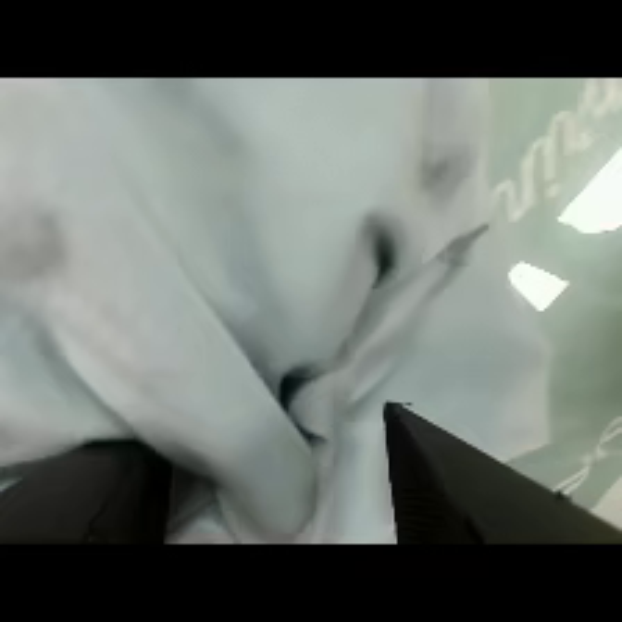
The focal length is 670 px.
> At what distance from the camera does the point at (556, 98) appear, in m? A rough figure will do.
~0.23 m
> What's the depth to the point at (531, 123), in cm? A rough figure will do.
~23 cm
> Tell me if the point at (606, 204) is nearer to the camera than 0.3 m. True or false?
True
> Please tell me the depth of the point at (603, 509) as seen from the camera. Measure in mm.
~289 mm
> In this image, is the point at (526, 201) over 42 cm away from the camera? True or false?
False
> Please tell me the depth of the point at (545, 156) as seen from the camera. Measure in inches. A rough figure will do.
~9 in
